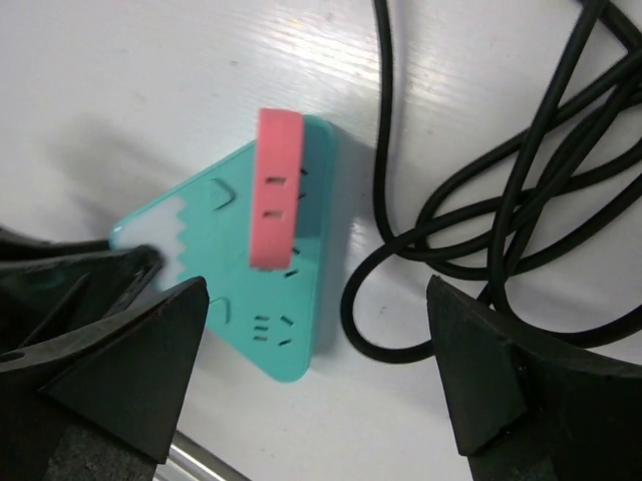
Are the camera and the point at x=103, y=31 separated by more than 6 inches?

Yes.

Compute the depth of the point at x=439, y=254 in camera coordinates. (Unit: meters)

~0.198 meters.

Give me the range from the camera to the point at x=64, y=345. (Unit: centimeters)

~8.4 centimeters.

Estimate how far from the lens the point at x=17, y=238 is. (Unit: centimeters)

~24.1 centimeters.

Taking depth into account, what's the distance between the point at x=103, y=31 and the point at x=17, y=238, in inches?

~5.8 inches.

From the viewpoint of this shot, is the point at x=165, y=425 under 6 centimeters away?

No.

